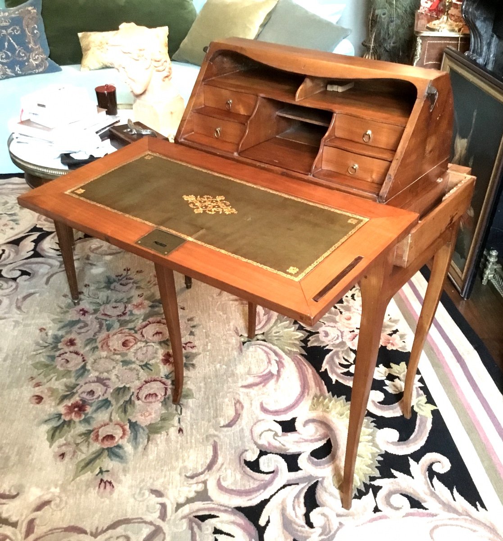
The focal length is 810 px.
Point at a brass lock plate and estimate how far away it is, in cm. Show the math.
Location: (160, 241)
Edge pixels: (137, 240), (186, 241)
Size in pixels = √((186 − 137)² + (241 − 240)²) = 49 px
True size ≈ 9.4 cm
Distance from the camera = focal length × true size ÷ size in pixels = 810 × 9.4 ÷ 49 = 155.4 cm
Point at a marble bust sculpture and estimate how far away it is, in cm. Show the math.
Location: (148, 75)
Edge pixels: (129, 22), (171, 139)
Size in pixels = √((171 − 129)² + (139 − 22)²) = 124 px
True size ≈ 35.9 cm
Distance from the camera = focal length × true size ÷ size in pixels = 810 × 35.9 ÷ 124 = 234.5 cm
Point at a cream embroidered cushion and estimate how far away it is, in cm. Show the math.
Location: (102, 48)
Edge pixels: (83, 54), (167, 26)
Size in pixels = √((167 − 83)² + (54 − 26)²) = 89 px
True size ≈ 39.7 cm
Distance from the camera = focal length × true size ÷ size in pixels = 810 × 39.7 ÷ 89 = 361.3 cm
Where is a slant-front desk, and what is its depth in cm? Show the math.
Location: (284, 194)
Edge pixels: (19, 198), (469, 191)
Size in pixels = √((469 − 19)² + (198 − 191)²) = 450 px
True size ≈ 94.9 cm
Distance from the camera = focal length × true size ÷ size in pixels = 810 × 94.9 ÷ 450 = 170.8 cm
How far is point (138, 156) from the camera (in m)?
1.885
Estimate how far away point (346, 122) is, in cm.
172.4
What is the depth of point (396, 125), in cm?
165.6
